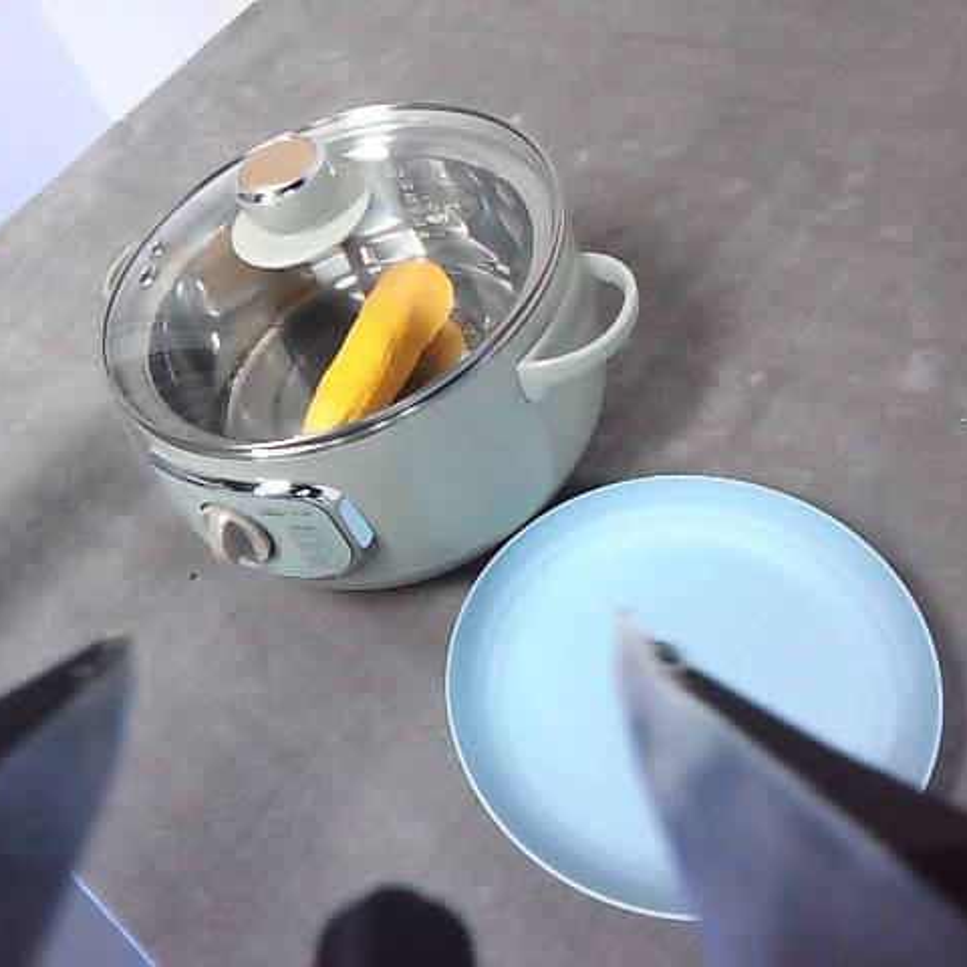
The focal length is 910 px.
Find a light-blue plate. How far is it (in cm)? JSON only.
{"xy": [734, 573], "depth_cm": 42.1}
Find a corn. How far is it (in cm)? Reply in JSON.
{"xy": [407, 307], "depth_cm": 48.9}
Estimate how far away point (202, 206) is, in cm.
50.5
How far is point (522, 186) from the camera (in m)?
0.43
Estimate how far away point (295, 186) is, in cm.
39.7
